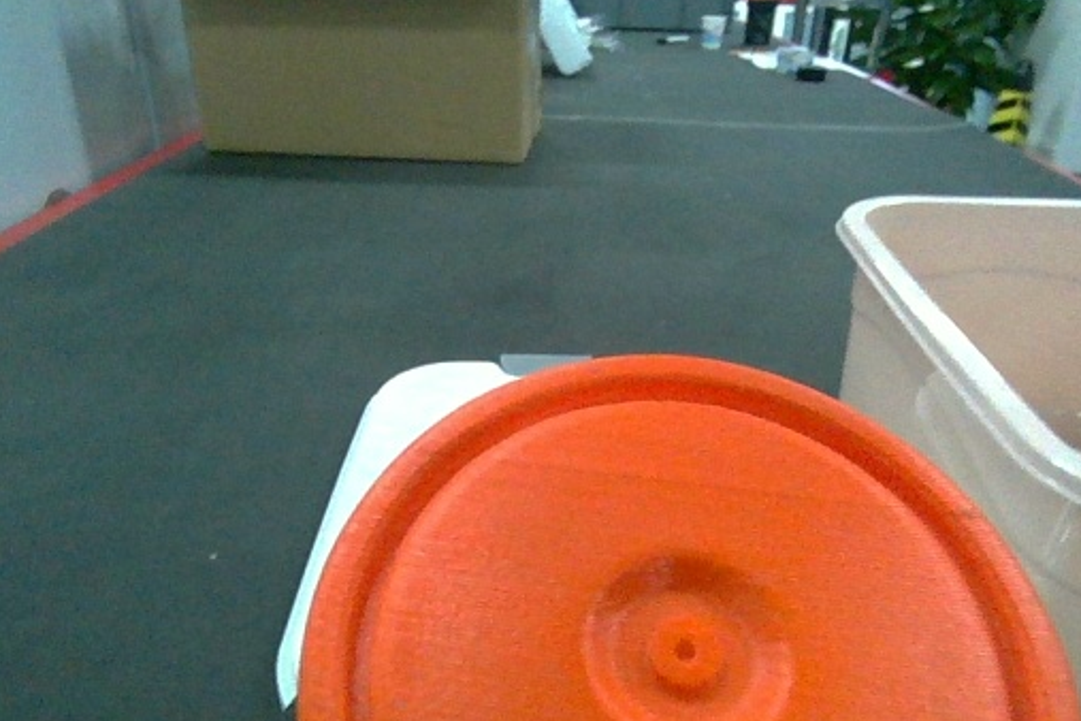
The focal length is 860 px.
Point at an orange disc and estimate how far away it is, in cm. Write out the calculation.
Position in the image: (668, 655)
Opposite edges: (305, 645), (1058, 645)
Size in pixels = 1058 − 305 = 753 px
Real size ≈ 5.7 cm
Distance = focal length × real size / size in pixels = 860 × 5.7 / 753 = 6.5 cm
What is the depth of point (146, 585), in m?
0.44
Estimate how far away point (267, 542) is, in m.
0.47
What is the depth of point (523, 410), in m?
0.07
